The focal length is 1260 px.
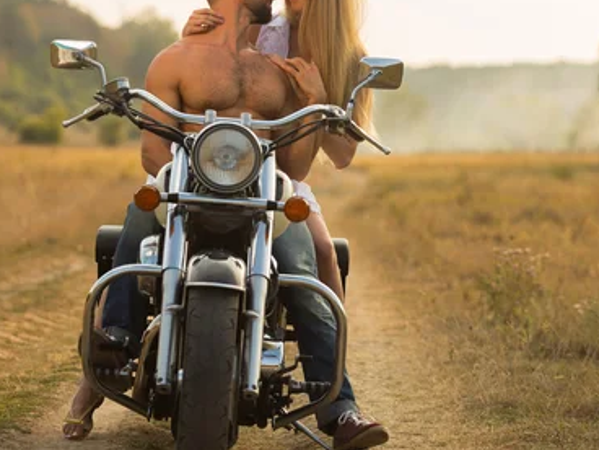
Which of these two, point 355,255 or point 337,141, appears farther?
point 355,255

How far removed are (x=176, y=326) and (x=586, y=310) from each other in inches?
189

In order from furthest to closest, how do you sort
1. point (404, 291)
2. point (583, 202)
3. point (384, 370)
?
point (583, 202) → point (404, 291) → point (384, 370)

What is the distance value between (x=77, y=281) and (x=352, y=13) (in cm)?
737

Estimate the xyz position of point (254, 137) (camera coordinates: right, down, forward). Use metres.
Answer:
(-0.16, -0.31, 4.44)

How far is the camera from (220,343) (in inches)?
169

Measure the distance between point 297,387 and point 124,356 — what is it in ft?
2.22

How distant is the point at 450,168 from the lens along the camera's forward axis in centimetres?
4946

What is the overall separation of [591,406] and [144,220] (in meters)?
2.51

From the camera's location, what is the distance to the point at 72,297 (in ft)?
36.1

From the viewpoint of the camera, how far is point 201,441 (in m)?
4.36

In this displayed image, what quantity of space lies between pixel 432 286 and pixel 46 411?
6.17 metres

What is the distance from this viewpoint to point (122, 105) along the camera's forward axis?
189 inches

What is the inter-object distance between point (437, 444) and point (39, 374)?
261cm

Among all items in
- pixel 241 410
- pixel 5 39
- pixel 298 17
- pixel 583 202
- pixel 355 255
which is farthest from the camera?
pixel 5 39

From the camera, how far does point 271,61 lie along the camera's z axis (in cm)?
525

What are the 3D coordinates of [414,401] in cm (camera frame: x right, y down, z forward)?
(61, 94, 669)

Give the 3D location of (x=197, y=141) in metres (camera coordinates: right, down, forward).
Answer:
(-0.36, -0.30, 4.44)

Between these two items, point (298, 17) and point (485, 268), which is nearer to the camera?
point (298, 17)

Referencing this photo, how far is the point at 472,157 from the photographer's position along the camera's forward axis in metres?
67.8

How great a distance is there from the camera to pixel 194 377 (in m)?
4.27

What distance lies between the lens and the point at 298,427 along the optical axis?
5293 millimetres
